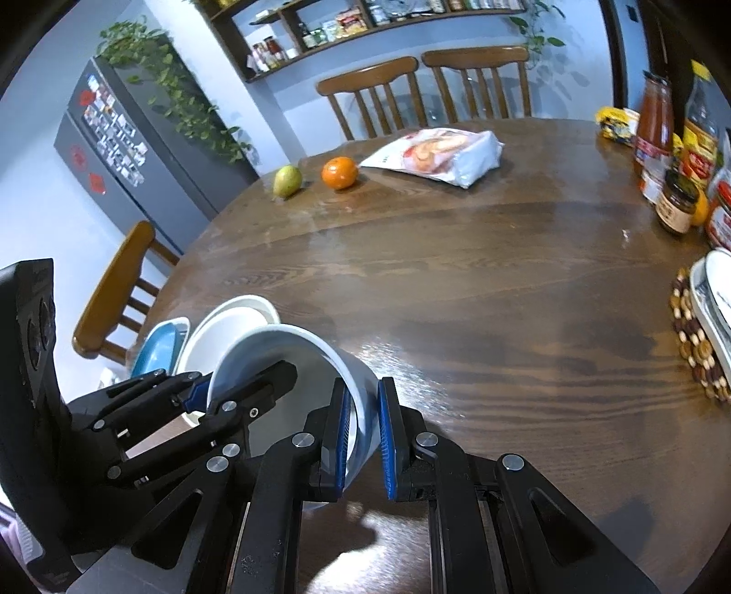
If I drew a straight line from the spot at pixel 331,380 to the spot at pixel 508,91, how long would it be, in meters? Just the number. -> 1.319
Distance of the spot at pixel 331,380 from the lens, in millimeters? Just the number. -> 163
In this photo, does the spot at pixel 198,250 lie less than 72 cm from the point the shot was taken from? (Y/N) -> Y.
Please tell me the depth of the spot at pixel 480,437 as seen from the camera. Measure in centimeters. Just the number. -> 17.7
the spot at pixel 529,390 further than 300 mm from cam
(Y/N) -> N.
